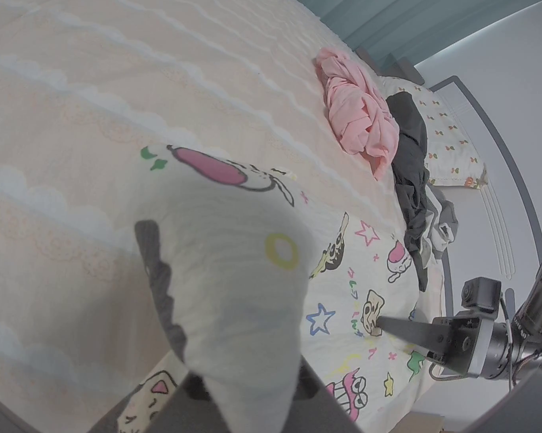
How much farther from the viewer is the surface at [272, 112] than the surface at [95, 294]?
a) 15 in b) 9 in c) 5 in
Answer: c
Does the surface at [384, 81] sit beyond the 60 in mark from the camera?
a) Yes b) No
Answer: b
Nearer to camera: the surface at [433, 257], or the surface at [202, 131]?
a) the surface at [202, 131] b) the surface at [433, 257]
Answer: a
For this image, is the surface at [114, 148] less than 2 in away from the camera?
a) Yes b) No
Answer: b
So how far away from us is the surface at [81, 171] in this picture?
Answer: 3 in
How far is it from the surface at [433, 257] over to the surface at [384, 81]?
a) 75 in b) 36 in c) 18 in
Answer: b
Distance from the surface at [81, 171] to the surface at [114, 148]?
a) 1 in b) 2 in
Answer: a
